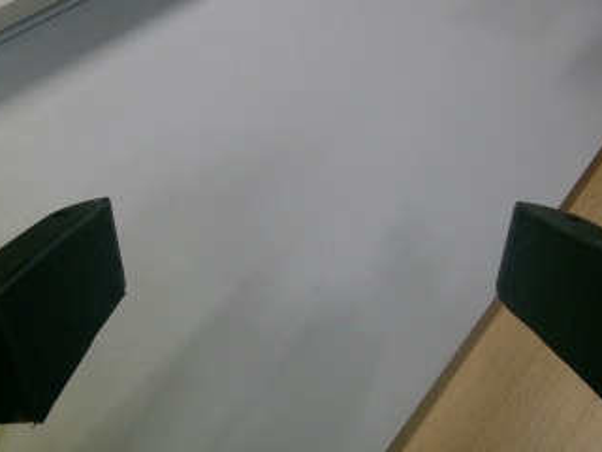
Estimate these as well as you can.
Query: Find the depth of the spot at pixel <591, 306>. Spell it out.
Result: seven centimetres
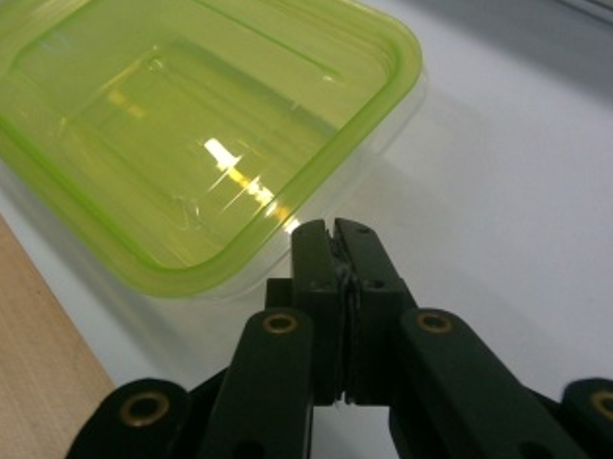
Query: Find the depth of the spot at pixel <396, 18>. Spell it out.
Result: twenty centimetres
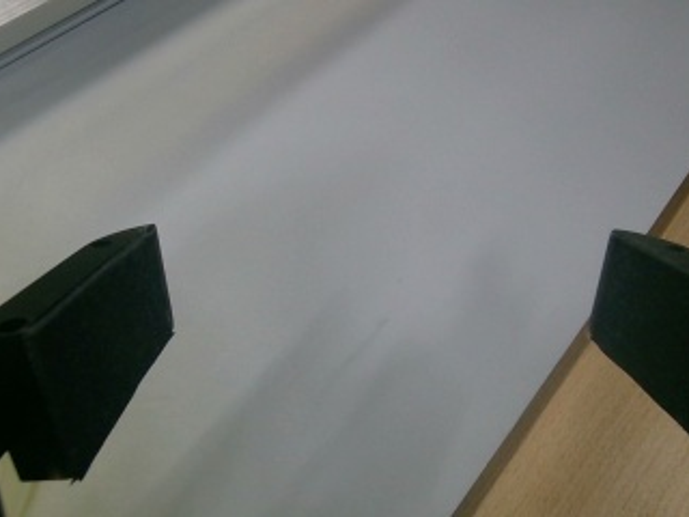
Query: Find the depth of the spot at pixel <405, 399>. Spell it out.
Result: thirteen centimetres
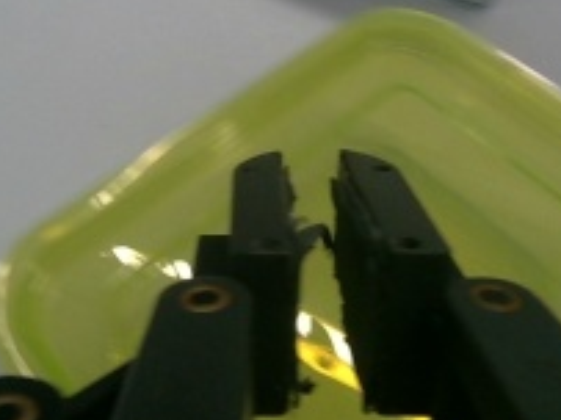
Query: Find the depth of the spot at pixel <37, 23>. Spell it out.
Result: twenty-five centimetres
